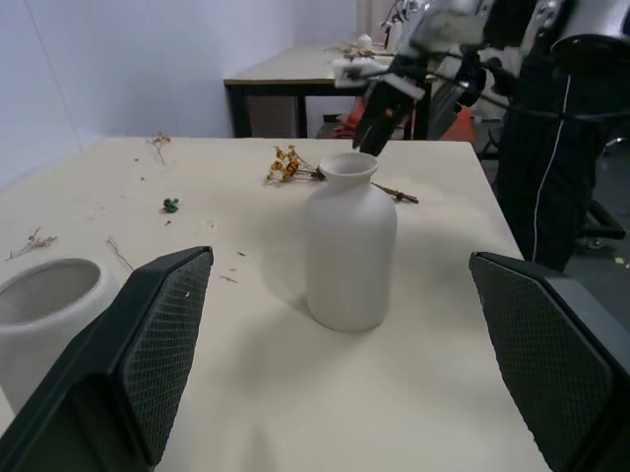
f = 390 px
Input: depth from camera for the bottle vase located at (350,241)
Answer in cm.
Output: 27.3 centimeters
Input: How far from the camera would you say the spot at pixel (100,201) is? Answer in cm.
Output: 56.2 centimeters
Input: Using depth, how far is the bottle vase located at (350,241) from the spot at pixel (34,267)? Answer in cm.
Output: 18.2 centimeters
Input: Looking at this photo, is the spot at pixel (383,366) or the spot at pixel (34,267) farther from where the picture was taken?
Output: the spot at pixel (383,366)
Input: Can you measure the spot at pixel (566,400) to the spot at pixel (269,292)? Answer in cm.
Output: 30.9 centimeters
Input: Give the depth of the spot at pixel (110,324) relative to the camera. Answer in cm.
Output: 6.4 centimeters
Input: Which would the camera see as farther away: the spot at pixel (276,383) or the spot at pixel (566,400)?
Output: the spot at pixel (276,383)
